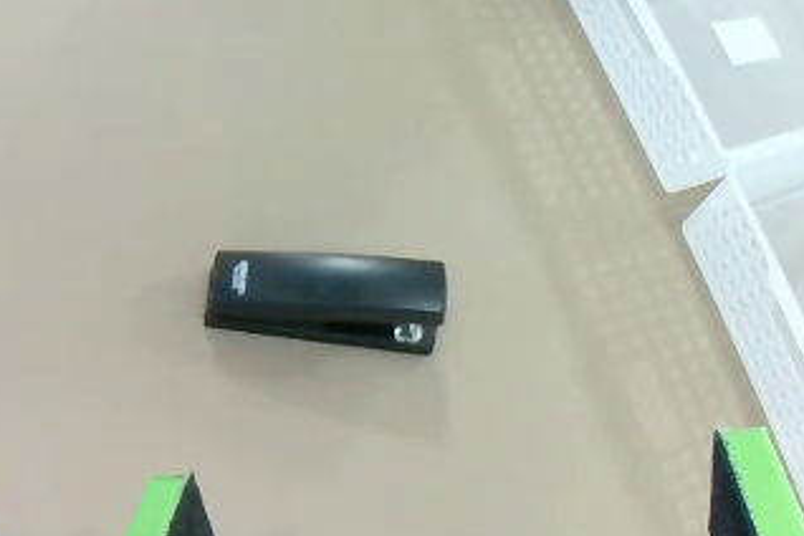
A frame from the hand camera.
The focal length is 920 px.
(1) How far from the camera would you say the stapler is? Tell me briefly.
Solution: Around 42.7 cm.
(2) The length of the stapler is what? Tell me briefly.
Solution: I make the stapler about 11.3 cm.
